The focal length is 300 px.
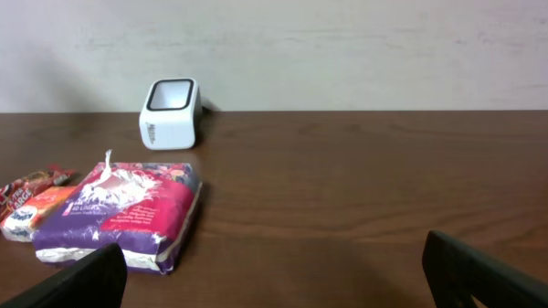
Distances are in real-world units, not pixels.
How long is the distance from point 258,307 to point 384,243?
0.146m

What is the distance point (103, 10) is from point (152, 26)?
0.304ft

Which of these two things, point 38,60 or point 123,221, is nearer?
point 123,221

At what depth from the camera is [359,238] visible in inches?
12.48

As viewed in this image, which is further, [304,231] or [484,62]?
[484,62]

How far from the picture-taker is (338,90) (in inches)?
22.81

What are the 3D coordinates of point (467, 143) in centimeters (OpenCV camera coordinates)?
(30.9, -1.6, 47.9)

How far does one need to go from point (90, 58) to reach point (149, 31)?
146 millimetres

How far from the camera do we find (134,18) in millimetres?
542

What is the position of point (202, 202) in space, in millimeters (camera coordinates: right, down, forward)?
(-91, 62, 374)

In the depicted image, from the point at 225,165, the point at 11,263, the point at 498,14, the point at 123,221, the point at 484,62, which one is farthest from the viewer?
the point at 484,62

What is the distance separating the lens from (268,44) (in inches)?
21.48

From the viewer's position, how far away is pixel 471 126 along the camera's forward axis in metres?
0.528

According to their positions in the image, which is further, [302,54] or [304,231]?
[302,54]

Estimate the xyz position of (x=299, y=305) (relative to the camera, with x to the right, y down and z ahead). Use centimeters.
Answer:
(2.2, 13.1, 25.4)

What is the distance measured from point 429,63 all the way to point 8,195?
672 millimetres

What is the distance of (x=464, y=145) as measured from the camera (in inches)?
18.65

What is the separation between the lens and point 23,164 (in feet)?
1.526

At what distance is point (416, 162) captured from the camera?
43.9 cm

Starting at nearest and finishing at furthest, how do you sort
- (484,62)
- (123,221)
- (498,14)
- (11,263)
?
1. (123,221)
2. (11,263)
3. (498,14)
4. (484,62)

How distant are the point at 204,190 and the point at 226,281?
5.78 inches

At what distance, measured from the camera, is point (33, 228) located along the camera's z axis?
0.303m

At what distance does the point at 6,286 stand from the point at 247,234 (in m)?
0.236
